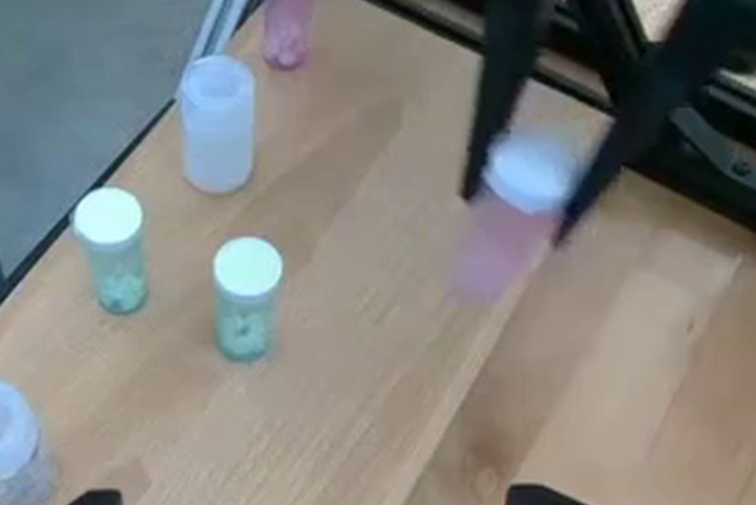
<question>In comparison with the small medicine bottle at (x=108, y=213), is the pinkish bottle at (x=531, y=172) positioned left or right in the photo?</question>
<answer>Right.</answer>
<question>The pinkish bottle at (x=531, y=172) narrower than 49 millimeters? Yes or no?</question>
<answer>Yes.</answer>
